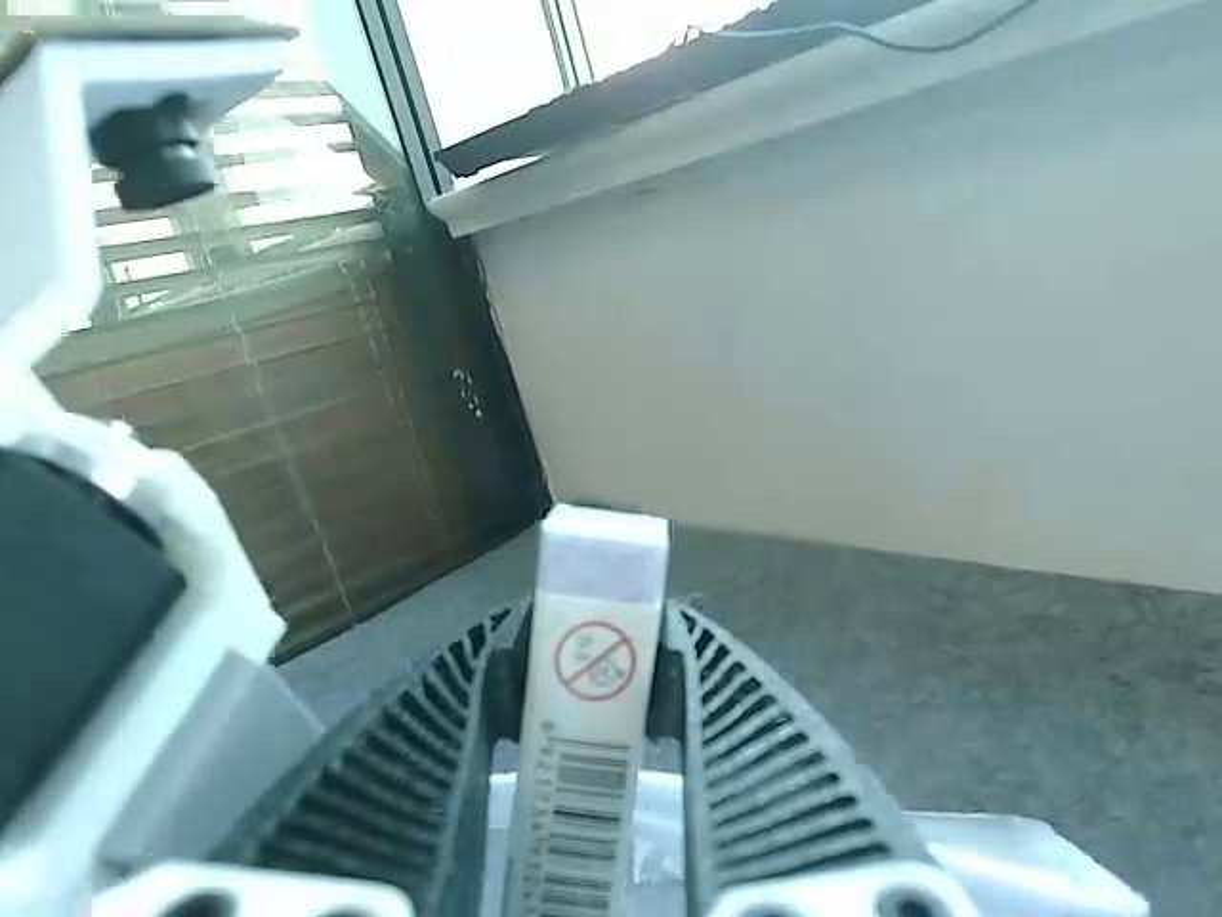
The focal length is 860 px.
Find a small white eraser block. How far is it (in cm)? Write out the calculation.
Pixel: (590, 709)
Edge pixels: (524, 710), (645, 721)
Size in pixels = √((645 - 524)² + (721 - 710)²) = 121 px
Physical size ≈ 1.6 cm
Depth = focal length · physical size / size in pixels = 860 · 1.6 / 121 = 11.4 cm
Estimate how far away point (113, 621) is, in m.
0.087
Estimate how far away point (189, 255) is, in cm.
59.3
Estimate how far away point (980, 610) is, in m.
0.421
